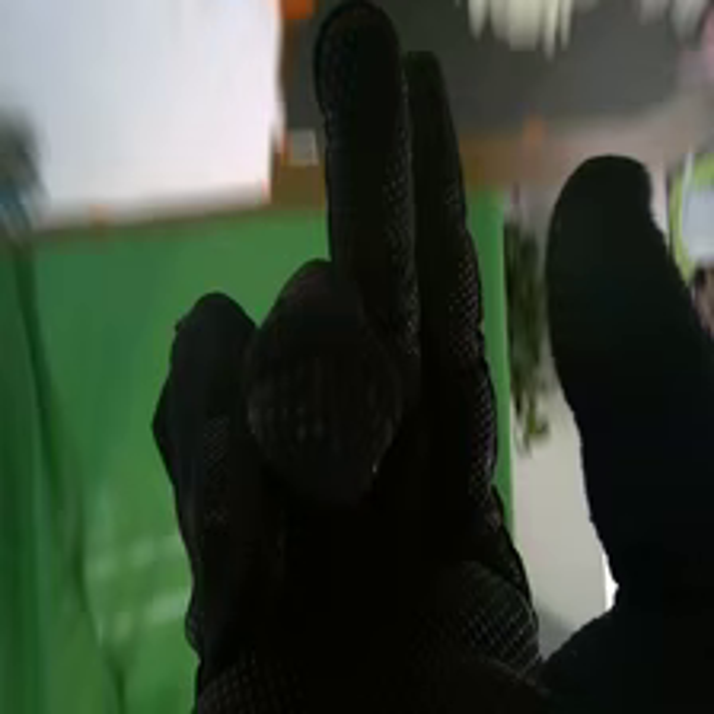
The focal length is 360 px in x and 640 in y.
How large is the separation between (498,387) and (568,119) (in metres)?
1.167

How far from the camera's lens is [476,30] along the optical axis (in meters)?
0.258

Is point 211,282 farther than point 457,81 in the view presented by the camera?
Yes

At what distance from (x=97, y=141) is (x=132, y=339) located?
116.2cm

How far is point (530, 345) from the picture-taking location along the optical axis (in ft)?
9.614

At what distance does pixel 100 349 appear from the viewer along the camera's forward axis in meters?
1.219

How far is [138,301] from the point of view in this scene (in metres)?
1.252

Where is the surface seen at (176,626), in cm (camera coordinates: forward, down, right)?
(128.0, 54.8, -65.7)

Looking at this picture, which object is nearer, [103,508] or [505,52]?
[505,52]

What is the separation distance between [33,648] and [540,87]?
5.192 feet

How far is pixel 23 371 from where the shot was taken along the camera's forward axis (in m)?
1.148

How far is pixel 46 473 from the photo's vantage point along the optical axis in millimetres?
1165

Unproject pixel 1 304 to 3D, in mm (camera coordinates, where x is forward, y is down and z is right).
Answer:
(1104, -87, -1107)

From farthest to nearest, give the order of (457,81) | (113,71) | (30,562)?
1. (30,562)
2. (457,81)
3. (113,71)

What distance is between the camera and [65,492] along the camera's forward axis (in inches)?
46.63

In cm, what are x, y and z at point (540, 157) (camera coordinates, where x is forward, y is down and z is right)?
(45.0, -13.9, 22.7)

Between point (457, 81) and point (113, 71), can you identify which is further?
point (457, 81)

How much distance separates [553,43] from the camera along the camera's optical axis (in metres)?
0.284

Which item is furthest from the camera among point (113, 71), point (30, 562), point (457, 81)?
point (30, 562)

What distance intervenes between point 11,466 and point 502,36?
1.500 metres

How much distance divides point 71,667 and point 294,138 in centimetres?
142.4

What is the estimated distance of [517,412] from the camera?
3.041 metres

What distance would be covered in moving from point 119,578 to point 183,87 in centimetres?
134.1
